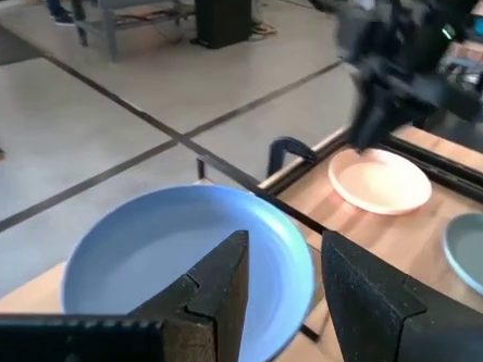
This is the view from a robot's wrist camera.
left or right to line up w/ the blue plate at (155, 236)?
left

